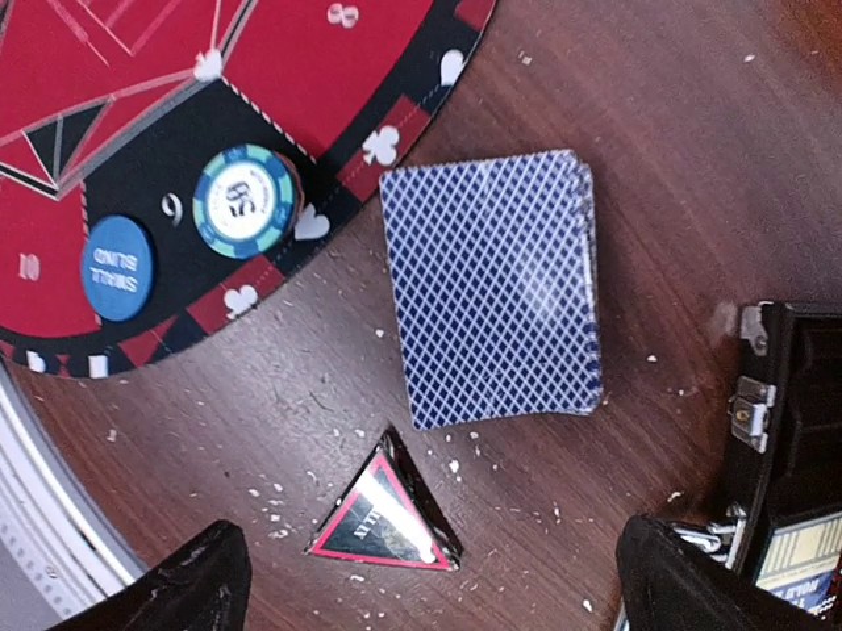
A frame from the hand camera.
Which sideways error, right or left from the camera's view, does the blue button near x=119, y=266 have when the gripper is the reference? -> left
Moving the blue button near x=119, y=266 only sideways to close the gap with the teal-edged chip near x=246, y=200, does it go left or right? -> right
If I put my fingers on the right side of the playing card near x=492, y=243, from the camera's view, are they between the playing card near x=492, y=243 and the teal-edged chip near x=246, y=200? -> no
